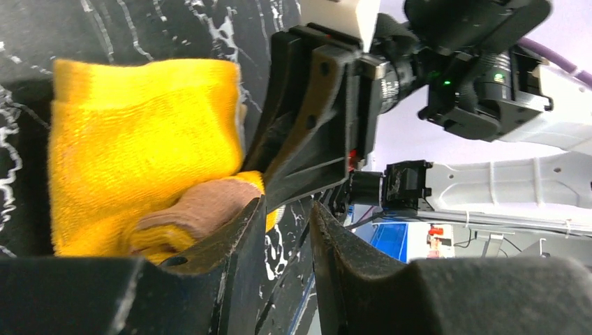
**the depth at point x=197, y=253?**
0.083 m

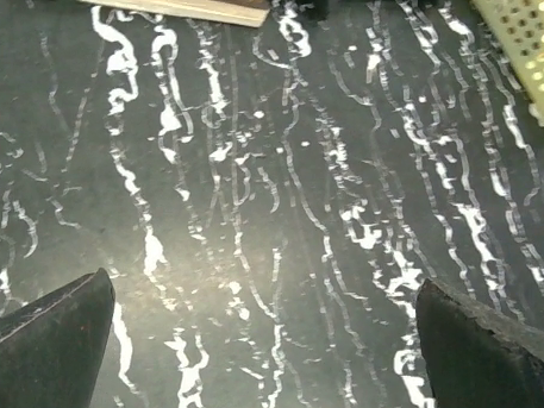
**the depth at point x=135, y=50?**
0.424 m

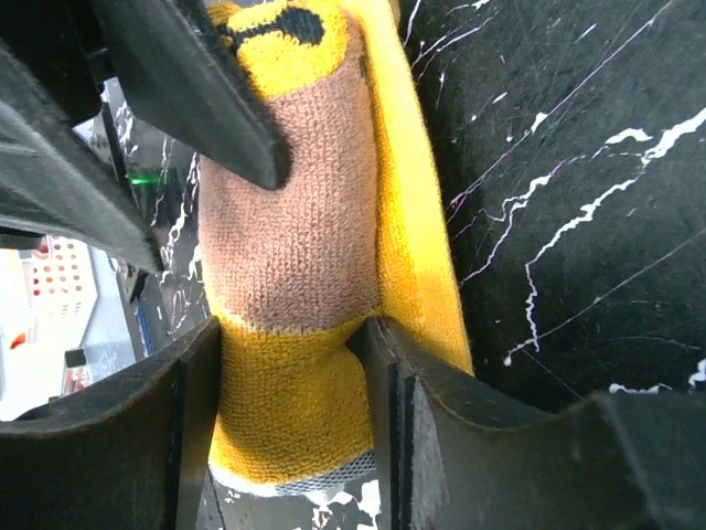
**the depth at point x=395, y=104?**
0.129 m

